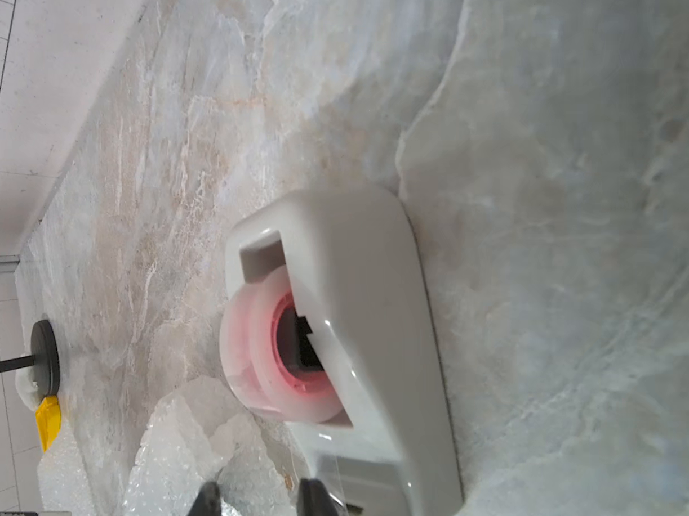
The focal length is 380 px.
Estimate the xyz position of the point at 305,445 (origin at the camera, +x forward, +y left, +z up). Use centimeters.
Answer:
(15.3, 1.7, -7.2)

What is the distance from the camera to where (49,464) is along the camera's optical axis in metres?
0.506

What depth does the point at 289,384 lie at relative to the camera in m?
0.119

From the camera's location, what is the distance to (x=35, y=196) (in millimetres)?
516

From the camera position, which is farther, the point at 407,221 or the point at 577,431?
the point at 407,221

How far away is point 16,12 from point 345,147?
0.307m

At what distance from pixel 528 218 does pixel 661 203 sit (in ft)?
0.092

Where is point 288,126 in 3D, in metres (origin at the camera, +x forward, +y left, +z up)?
(0.189, 0.029, 0.060)

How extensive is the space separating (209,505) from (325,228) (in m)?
0.079

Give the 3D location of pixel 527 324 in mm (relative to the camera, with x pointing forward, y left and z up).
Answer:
(134, -55, -20)

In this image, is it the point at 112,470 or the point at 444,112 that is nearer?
the point at 444,112

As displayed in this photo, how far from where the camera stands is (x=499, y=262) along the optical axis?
0.138 m

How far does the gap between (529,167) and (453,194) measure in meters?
0.023

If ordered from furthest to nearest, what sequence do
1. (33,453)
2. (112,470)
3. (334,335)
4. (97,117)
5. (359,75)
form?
(33,453) > (112,470) > (97,117) > (359,75) > (334,335)

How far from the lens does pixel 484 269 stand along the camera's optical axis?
14.0 centimetres

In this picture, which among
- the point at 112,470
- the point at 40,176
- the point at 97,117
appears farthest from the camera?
the point at 40,176

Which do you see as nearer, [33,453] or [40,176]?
[40,176]

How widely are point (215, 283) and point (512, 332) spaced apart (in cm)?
16.9

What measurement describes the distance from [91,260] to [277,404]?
36.9cm

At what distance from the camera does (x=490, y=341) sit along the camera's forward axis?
0.460 ft

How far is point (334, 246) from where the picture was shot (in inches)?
4.84

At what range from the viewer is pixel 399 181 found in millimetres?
156

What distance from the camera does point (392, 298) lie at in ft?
0.449
